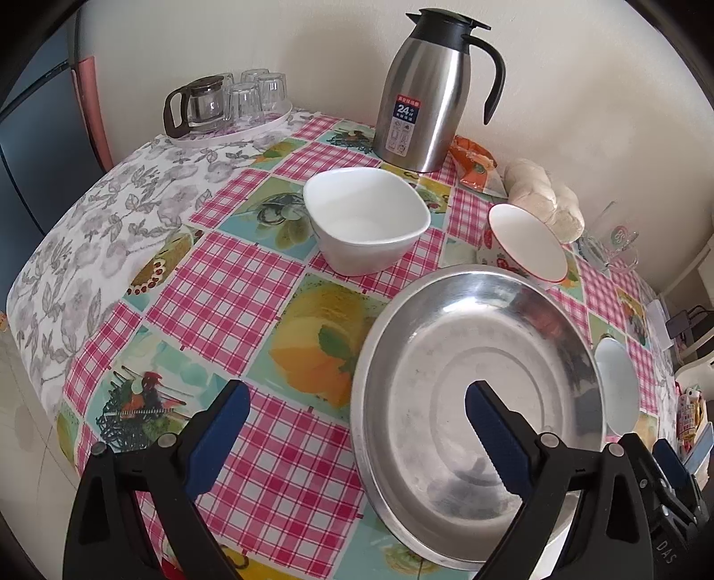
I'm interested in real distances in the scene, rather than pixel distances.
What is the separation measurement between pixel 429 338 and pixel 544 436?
0.138 metres

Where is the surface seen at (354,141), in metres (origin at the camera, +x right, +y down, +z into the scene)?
(-0.003, -0.289, 0.416)

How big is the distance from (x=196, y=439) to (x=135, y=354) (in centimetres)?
19.3

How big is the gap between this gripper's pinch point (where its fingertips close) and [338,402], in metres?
0.081

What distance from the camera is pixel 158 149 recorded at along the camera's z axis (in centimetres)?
36.6

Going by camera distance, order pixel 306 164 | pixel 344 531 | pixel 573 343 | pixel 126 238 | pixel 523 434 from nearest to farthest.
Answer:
1. pixel 523 434
2. pixel 344 531
3. pixel 573 343
4. pixel 126 238
5. pixel 306 164

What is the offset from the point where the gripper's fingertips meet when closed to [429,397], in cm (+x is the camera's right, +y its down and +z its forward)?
(5.3, 3.0, 5.3)

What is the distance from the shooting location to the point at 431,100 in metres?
0.285

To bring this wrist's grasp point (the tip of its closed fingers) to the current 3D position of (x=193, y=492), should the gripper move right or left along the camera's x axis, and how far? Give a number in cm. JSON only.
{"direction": "left", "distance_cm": 4.5}

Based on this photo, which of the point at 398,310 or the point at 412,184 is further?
the point at 412,184

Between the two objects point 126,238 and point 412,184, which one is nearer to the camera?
point 126,238

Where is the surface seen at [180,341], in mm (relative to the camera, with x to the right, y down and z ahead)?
(-153, 31, 203)

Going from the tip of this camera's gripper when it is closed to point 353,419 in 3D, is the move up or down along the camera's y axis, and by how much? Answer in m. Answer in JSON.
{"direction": "down", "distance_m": 0.027}

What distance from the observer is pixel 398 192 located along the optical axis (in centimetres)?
26.1

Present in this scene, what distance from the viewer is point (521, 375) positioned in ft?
0.648

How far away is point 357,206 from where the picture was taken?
0.945ft

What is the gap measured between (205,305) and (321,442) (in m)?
0.157

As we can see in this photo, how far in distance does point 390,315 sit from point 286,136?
406 mm

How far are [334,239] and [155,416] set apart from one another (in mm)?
206

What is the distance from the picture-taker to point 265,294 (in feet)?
0.787

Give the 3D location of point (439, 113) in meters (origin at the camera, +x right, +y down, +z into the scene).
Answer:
(0.118, -0.272, 0.301)

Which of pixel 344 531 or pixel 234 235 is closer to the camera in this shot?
pixel 344 531

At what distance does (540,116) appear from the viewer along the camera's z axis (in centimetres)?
33.1

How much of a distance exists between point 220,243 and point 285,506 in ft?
0.834

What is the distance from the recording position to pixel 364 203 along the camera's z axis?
0.286 meters

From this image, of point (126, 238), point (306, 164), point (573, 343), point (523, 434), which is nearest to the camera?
point (523, 434)

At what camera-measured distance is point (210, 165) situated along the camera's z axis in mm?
339
